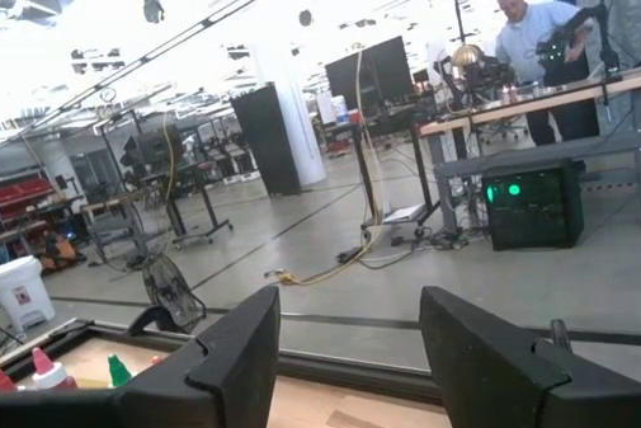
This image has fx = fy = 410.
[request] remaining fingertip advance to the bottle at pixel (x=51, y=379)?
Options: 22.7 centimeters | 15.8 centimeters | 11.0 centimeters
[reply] 22.7 centimeters
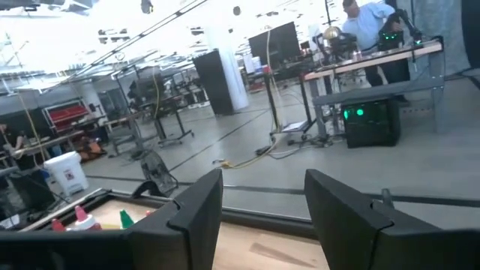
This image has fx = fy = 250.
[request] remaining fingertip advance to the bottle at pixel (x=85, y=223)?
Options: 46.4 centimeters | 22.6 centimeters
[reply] 22.6 centimeters
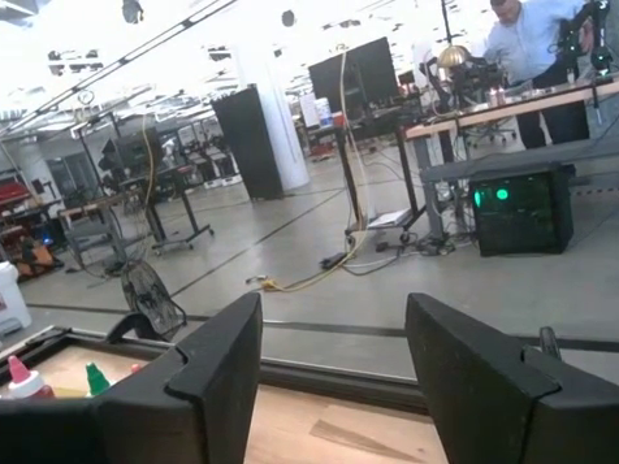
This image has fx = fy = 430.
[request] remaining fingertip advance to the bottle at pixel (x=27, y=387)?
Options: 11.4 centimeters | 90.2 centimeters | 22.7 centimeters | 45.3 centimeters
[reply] 22.7 centimeters
